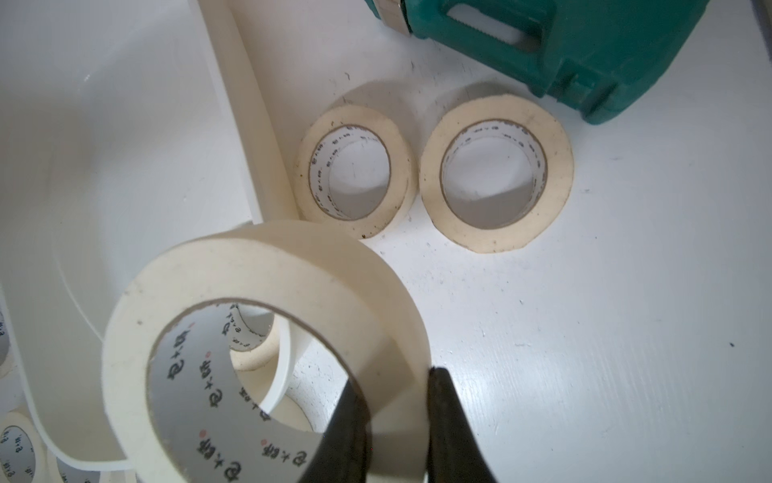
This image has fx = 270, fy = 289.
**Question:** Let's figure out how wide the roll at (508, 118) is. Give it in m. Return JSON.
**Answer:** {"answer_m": 0.114}

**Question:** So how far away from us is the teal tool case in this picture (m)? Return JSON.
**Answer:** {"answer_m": 0.179}

